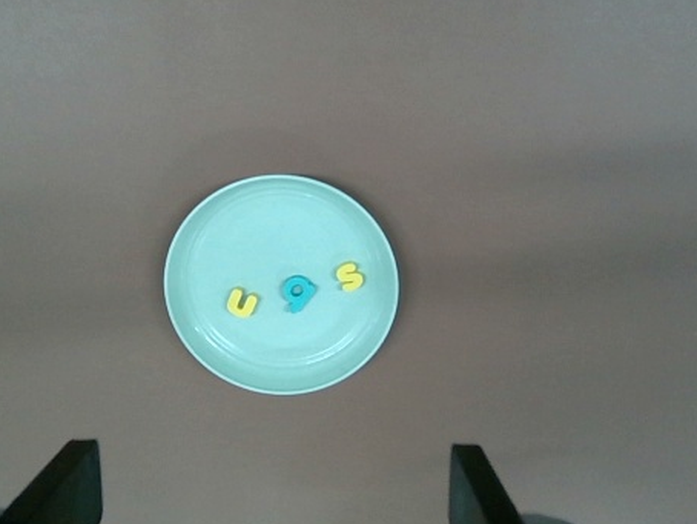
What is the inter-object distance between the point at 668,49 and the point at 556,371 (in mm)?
290

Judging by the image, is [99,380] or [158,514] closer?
[99,380]

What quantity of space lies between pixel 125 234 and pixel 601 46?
42.3 cm

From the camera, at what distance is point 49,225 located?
0.50 m

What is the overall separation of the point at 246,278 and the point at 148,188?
115mm

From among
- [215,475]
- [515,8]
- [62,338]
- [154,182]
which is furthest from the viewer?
[215,475]

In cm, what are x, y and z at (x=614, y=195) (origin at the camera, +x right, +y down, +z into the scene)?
(22.6, -5.6, 51.2)

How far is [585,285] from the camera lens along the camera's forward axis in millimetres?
537

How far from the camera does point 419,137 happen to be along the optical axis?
49.1 centimetres

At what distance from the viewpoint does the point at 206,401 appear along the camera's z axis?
1.847 feet

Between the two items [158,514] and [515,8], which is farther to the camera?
[158,514]

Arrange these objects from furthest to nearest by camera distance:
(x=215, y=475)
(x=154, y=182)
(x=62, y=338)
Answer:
(x=215, y=475), (x=62, y=338), (x=154, y=182)

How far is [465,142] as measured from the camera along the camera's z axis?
493 millimetres

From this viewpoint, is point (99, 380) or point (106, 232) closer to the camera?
point (106, 232)

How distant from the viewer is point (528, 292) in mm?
538

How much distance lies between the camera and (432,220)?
1.684 ft

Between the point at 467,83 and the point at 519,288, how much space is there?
0.607 feet

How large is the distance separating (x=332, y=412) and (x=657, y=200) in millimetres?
345

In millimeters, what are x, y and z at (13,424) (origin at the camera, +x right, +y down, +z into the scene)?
(-326, 159, 565)

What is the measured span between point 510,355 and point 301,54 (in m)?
0.33

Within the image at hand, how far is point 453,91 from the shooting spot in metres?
0.48

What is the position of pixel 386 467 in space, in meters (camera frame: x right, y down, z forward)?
(0.036, 0.201, 0.591)

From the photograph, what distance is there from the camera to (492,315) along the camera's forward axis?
21.41 inches
